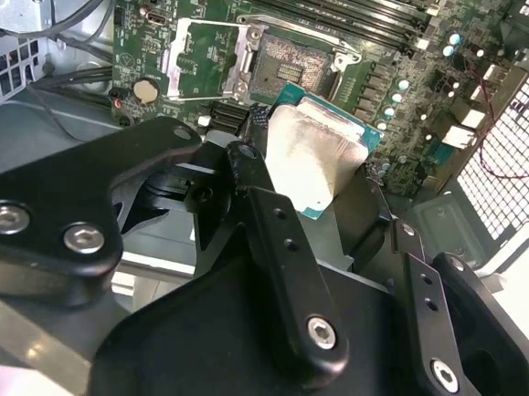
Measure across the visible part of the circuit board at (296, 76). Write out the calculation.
Actual span ≈ 29.9 cm
Edges: (114, 76), (473, 76)
Span in the image = 473 − 114 = 359 px
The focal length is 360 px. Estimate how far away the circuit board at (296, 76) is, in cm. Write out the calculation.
Distance from the camera = focal length × actual span / span in the image = 360 × 29.9 / 359 = 30.0 cm
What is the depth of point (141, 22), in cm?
28.0
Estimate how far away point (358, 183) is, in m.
0.143
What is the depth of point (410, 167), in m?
0.353
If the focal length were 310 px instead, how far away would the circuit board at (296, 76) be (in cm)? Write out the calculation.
Distance from the camera = focal length × actual span / span in the image = 310 × 29.9 / 359 = 25.8 cm
